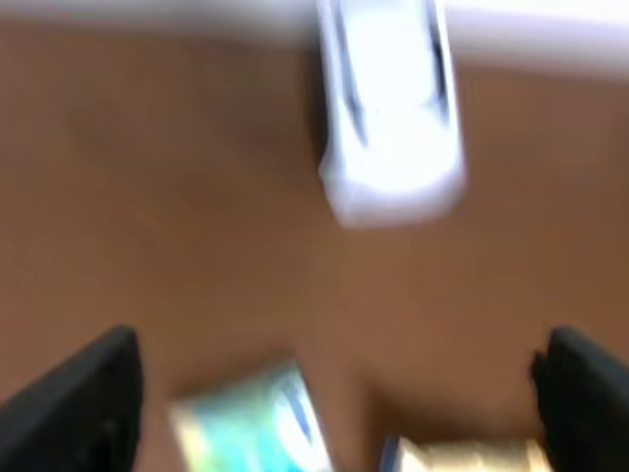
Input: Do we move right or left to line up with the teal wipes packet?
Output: Left
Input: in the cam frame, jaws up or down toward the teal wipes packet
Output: Down
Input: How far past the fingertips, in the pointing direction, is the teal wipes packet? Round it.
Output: 15 centimetres
